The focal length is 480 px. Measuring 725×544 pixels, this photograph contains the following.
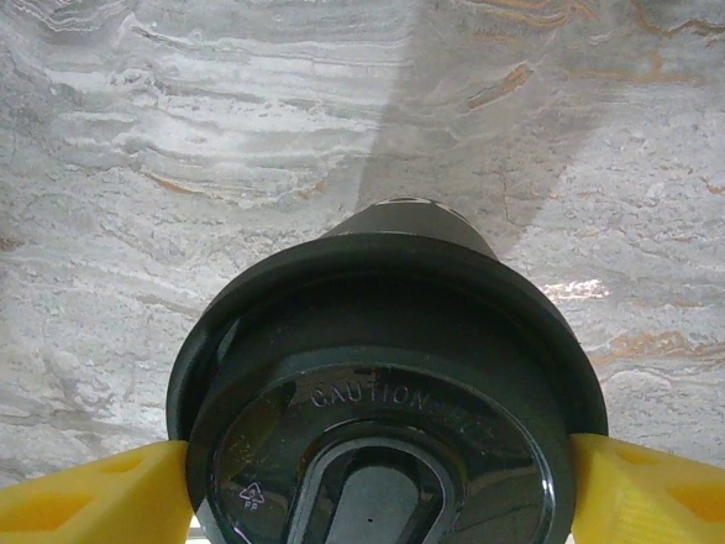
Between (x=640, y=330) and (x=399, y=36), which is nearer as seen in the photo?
(x=399, y=36)

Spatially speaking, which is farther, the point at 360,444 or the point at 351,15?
the point at 351,15

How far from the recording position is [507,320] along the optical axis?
90 mm

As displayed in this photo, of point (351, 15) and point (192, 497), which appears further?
point (351, 15)

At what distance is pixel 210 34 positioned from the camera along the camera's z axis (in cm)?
18.3

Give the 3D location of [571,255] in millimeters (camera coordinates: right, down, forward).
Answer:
(84, -7, 191)

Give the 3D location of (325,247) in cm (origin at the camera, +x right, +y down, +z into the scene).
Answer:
(-0.7, -0.4, 8.7)

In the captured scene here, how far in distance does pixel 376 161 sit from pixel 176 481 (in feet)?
0.451

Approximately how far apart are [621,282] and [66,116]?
0.782 ft

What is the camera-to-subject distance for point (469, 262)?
0.085m

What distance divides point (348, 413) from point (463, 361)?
0.072 feet

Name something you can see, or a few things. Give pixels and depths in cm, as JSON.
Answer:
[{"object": "takeout coffee", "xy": [384, 354], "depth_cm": 7.5}]

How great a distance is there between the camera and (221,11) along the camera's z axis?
0.179m

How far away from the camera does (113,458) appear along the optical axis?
0.083 metres

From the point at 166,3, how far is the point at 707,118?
0.201m

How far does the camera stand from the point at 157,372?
0.241 m

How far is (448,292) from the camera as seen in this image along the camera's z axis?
88 mm

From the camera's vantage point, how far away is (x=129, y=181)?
0.208m
